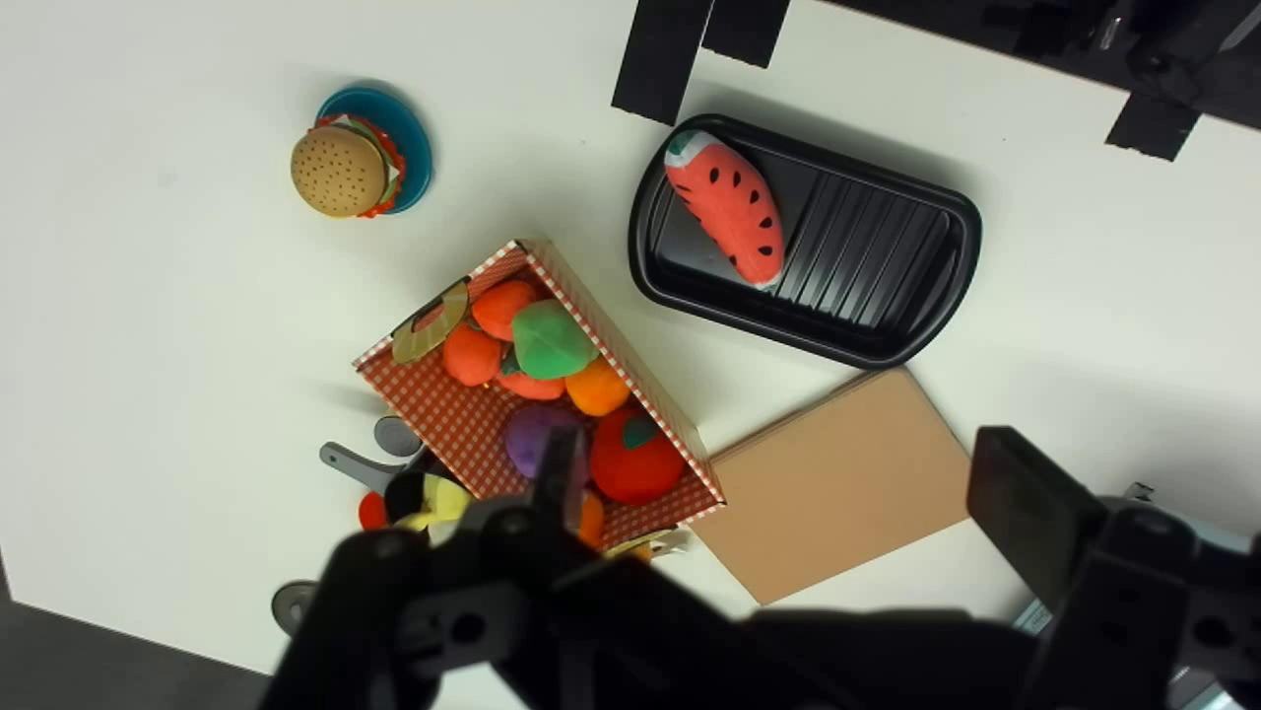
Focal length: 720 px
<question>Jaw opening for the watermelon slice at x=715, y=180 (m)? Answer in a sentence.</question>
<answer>The width across the watermelon slice at x=715, y=180 works out to 0.056 m.</answer>
